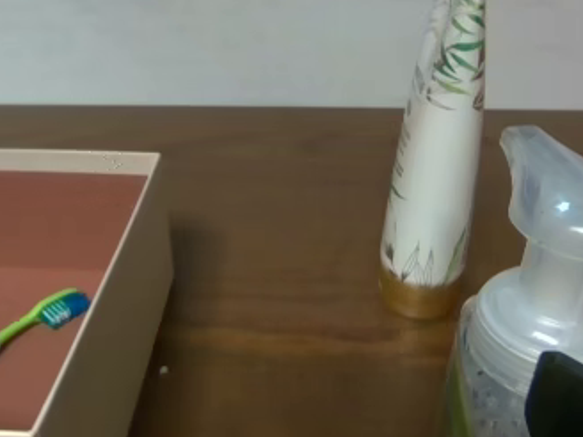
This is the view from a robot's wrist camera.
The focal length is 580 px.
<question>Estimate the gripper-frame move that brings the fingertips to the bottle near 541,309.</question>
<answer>In the end effector's own frame, reaching the bottle near 541,309 takes a move of 84 millimeters right, 28 millimeters down and 60 millimeters forward.</answer>
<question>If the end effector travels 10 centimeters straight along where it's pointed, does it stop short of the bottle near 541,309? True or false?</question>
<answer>false</answer>
